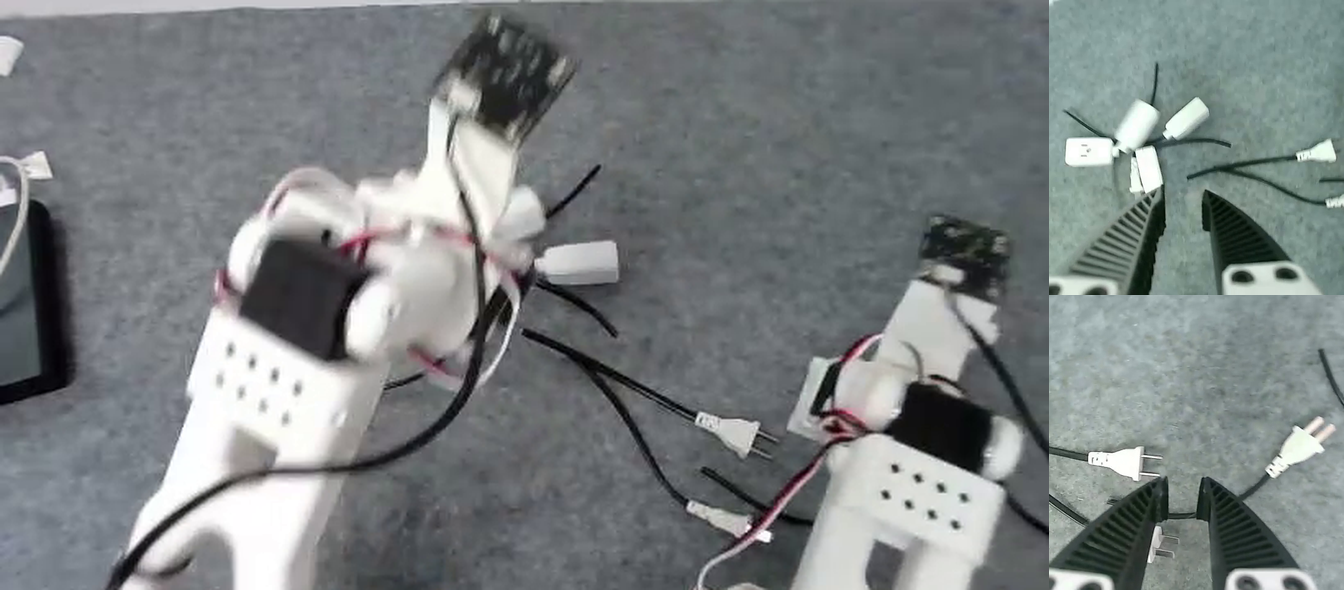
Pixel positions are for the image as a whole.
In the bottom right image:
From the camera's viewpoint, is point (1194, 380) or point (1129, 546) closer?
point (1129, 546)

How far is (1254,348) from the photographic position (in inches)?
8.08

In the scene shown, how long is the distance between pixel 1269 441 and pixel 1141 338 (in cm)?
11.9

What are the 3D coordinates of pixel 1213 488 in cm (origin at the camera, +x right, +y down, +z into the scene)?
(0.7, 2.0, 12.1)

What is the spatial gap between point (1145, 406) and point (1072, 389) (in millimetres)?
55

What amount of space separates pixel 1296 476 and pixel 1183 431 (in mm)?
90

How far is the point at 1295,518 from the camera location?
21.6 cm

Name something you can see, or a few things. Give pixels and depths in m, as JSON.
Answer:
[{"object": "grey bench", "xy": [1078, 353], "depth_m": 0.203}]

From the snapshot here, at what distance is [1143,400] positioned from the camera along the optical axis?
0.678ft

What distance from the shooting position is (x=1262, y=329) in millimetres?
205

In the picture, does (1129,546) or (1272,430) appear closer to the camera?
(1129,546)

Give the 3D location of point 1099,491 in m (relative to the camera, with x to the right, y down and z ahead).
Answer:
(-0.073, 0.037, 0.211)

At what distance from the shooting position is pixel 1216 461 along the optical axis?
0.693ft

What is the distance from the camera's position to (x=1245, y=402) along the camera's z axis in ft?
0.683

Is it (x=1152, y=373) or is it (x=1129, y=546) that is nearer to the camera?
(x=1129, y=546)

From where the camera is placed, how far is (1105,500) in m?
0.212

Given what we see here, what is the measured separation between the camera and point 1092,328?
201 millimetres

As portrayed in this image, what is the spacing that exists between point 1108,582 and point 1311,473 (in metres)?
0.176
